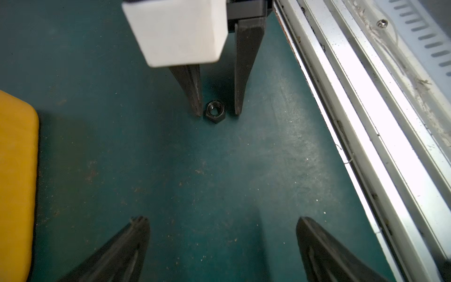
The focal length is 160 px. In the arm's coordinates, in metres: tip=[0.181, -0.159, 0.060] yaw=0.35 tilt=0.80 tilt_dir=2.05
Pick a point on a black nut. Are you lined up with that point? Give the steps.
Black nut: pixel (216, 105)
Spot straight below the gripper: (231, 214)
Gap right in the image ≈ -0.012 m
Gap up in the image ≈ 0.103 m
Image right, in the arm's axes = (cos(yaw), sin(yaw)) = (cos(0.35), sin(0.35)) = (0.939, 0.343)
Image up, in the arm's axes = (-sin(yaw), cos(yaw)) = (-0.343, 0.939)
Move = gap right · image right + gap up · image up = -0.012 · (0.939, 0.343) + 0.103 · (-0.343, 0.939) = (-0.047, 0.093) m
New position = tip + move = (0.181, -0.159) + (-0.047, 0.093) = (0.134, -0.066) m
Length of the move = √((-0.047)² + 0.093²) = 0.104 m
Lined up (within 0.02 m)? 0.104 ≥ 0.02, so no
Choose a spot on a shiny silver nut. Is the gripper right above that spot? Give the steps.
Shiny silver nut: pixel (382, 22)
Spot straight below the gripper: (231, 214)
Gap right in the image ≈ 0.178 m
Gap up in the image ≈ 0.186 m
Image right, in the arm's axes = (cos(yaw), sin(yaw)) = (cos(0.35), sin(0.35)) = (0.939, 0.343)
Image up, in the arm's axes = (-sin(yaw), cos(yaw)) = (-0.343, 0.939)
Move = gap right · image right + gap up · image up = 0.178 · (0.939, 0.343) + 0.186 · (-0.343, 0.939) = (0.103, 0.236) m
New position = tip + move = (0.181, -0.159) + (0.103, 0.236) = (0.284, 0.077) m
Length of the move = √(0.103² + 0.236²) = 0.257 m
Lined up (within 0.02 m)? 0.257 ≥ 0.02, so no
